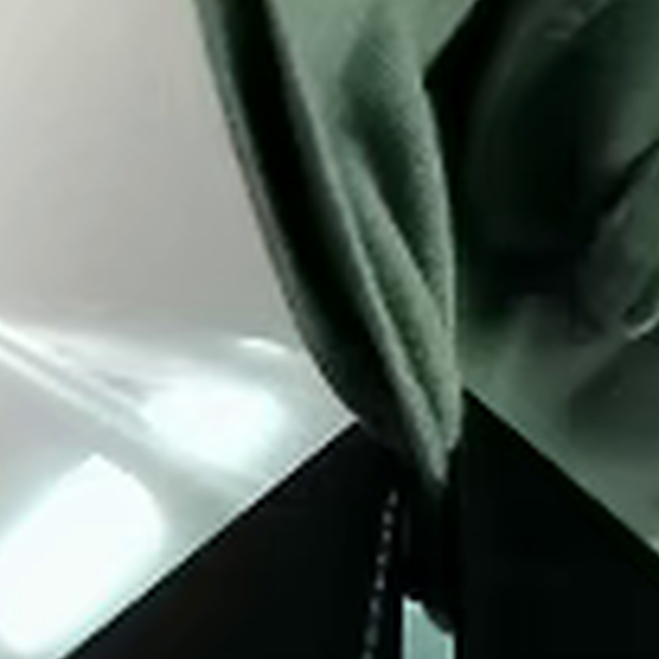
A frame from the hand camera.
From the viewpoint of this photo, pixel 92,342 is 0.25 metres away.
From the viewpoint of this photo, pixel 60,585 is 0.26 metres away.
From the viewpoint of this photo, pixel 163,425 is 0.26 metres away.
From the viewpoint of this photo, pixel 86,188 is 0.24 metres away.
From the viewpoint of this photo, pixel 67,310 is 0.24 metres away.
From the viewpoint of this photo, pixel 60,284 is 0.24 metres away.
